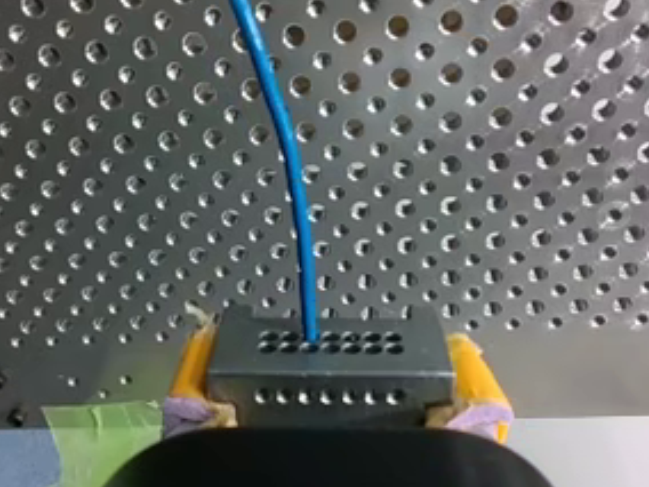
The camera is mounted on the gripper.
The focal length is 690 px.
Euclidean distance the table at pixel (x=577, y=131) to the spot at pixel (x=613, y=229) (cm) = 5
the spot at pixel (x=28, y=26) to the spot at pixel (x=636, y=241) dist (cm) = 27
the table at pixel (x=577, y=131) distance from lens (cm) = 29
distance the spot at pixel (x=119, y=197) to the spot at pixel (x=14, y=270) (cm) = 8
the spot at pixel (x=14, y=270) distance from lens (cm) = 34
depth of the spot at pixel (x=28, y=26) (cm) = 27
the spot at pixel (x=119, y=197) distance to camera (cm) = 32
